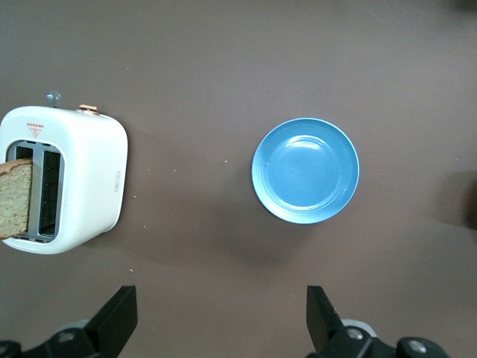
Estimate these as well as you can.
Of the blue plate at (305, 165) and the toaster at (77, 148), the one with less distance to the fingertips is the toaster.
Seen from the wrist camera, the bread slice at (16, 171) sits off the gripper axis vertically, at 5.6 cm up.
The fingertips would come level with the bread slice at (16, 171) after a forward move of 23.7 cm.
